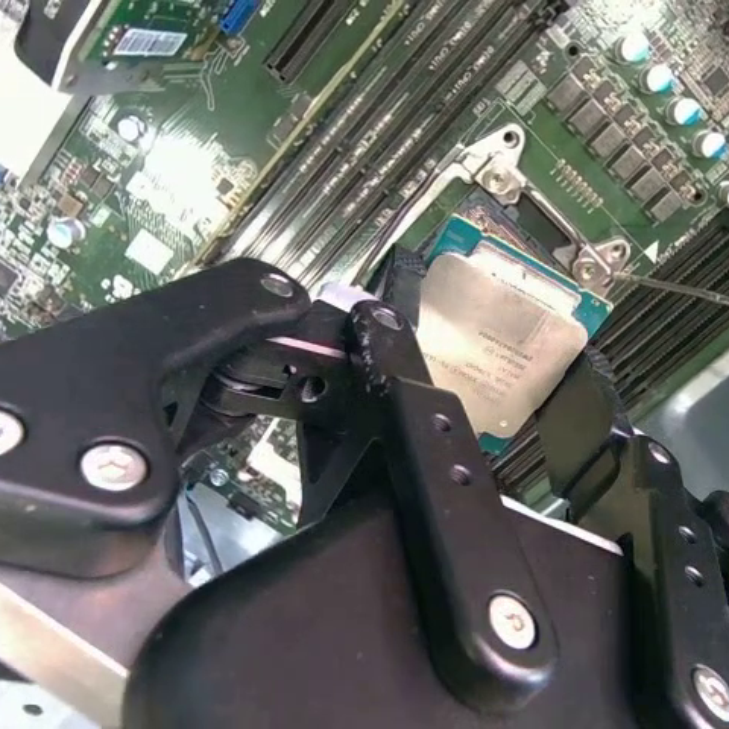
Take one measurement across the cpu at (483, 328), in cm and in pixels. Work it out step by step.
Physical size ≈ 4.2 cm
Opposite edges: (422, 281), (556, 384)
Size in the image = √((556 - 422)² + (384 - 281)²) = 169 px
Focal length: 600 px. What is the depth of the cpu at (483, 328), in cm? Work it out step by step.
Distance = focal length × physical size / size in the image = 600 × 4.2 / 169 = 14.9 cm
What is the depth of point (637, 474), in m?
0.114
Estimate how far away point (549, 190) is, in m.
0.209
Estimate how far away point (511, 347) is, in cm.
14.5
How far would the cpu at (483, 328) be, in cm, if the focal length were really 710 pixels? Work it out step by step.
Distance = focal length × physical size / size in the image = 710 × 4.2 / 169 = 17.6 cm
